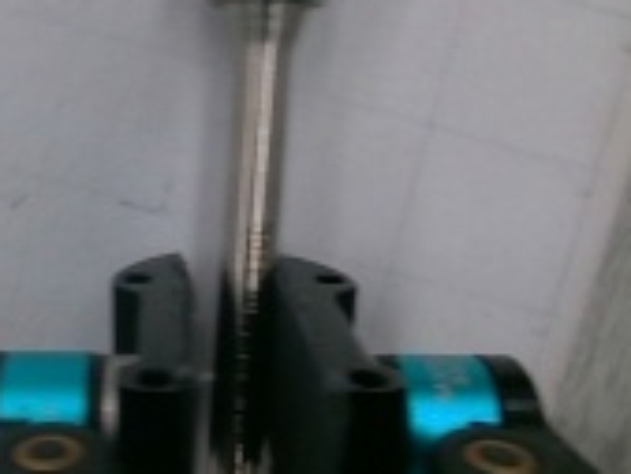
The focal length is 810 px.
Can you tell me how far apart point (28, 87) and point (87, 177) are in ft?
0.04

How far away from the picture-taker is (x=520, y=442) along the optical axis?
0.07 meters

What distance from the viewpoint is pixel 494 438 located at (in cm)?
7.4

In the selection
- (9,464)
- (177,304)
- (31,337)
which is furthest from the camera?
(31,337)

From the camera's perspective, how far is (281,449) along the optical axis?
84mm

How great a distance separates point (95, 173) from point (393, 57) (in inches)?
1.62

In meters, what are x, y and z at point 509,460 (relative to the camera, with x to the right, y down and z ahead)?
(0.016, 0.019, 0.071)

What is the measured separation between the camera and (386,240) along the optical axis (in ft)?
0.36

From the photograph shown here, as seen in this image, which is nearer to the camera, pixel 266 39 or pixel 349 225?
pixel 266 39

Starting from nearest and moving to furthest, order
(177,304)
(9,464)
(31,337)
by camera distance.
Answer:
(9,464), (177,304), (31,337)

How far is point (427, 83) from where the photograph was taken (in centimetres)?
11.1

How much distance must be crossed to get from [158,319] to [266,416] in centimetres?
1.8

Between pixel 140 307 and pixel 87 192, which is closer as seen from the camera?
pixel 140 307

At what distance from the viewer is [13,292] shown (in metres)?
0.10

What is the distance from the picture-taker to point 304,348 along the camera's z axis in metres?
0.08

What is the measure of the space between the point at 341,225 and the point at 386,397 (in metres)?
0.04

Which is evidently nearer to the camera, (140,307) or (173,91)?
(140,307)

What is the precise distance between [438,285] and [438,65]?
0.03 metres

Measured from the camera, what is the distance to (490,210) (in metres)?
0.11

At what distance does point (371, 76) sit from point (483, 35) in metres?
0.01

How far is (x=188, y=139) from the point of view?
4.14 inches

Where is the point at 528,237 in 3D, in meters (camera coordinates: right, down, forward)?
(0.027, 0.000, 0.115)

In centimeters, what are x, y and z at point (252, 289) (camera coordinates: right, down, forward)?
(-0.7, 0.6, 8.8)
